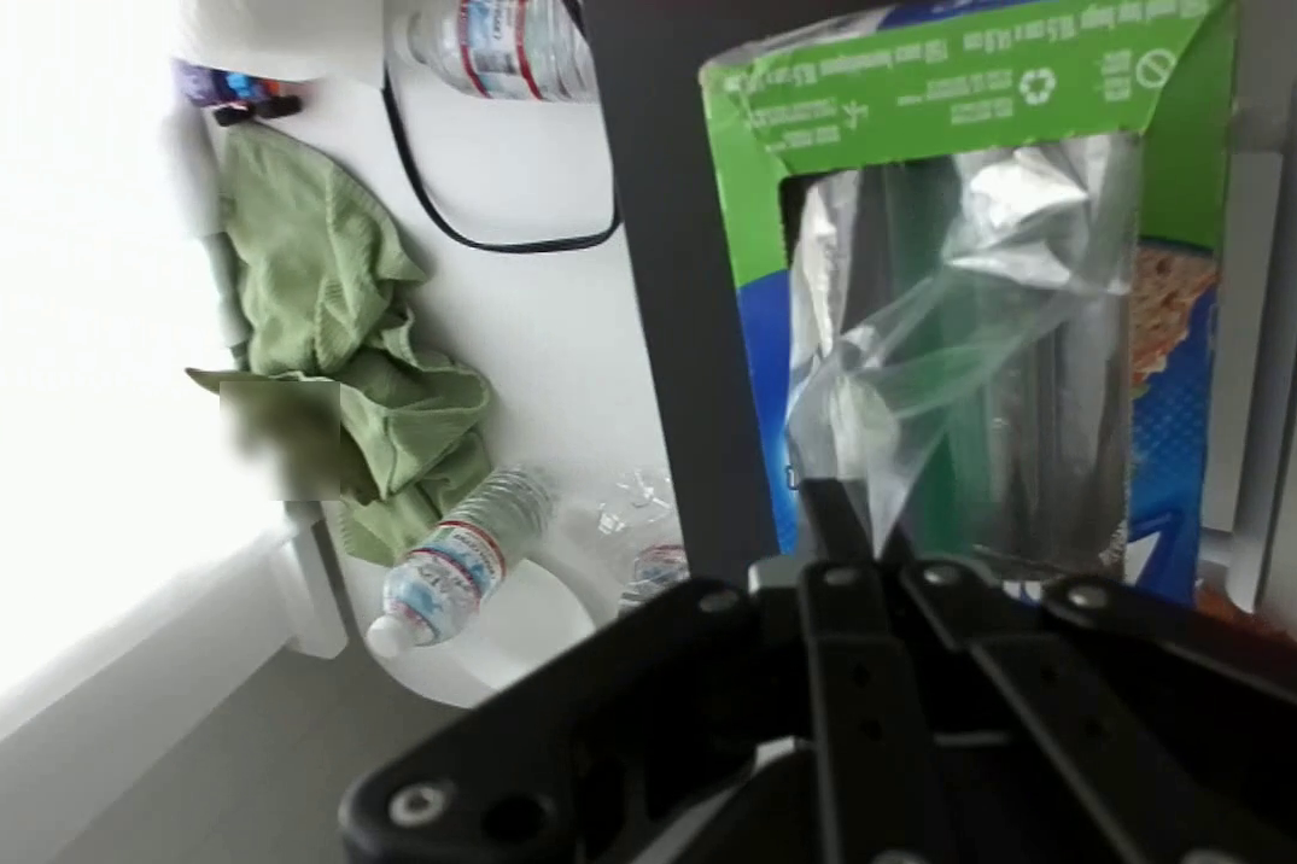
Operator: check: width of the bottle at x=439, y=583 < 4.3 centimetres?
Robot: No.
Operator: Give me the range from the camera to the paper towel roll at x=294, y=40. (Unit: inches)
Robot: 19.6 inches.
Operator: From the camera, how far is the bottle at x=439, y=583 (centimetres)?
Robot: 58.1 centimetres.
